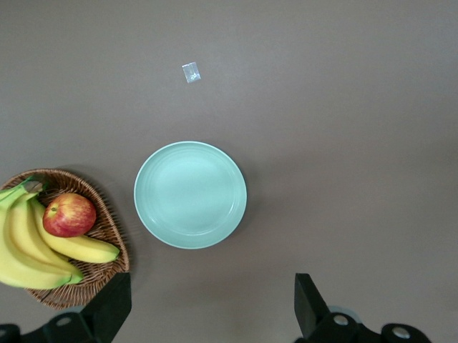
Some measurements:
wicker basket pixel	(107,215)
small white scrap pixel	(190,72)
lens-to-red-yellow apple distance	437mm
